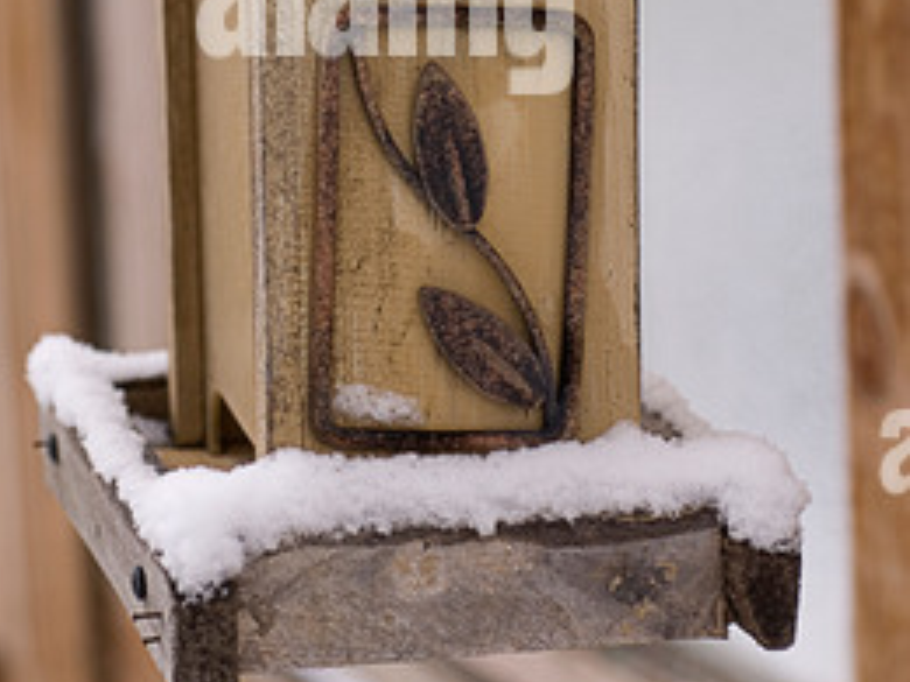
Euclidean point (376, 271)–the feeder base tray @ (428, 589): 8.4 centimetres
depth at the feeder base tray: 93.5 centimetres
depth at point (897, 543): 129.5 centimetres
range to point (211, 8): 103.9 centimetres
